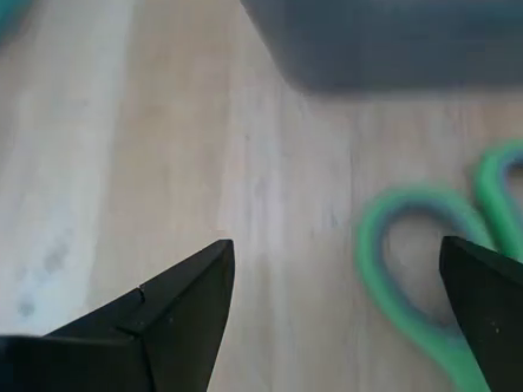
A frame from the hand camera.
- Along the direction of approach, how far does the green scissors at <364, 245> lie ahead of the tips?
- 1.5 centimeters
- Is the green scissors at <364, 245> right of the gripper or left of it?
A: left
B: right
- B
